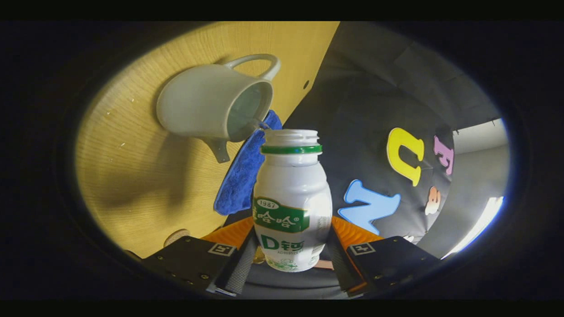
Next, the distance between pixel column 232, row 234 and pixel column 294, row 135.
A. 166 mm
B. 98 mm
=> B
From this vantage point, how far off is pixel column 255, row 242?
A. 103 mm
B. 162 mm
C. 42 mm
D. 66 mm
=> A
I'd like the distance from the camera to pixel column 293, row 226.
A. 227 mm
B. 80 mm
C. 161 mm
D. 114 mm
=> B
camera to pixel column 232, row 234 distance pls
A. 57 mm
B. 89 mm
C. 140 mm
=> B
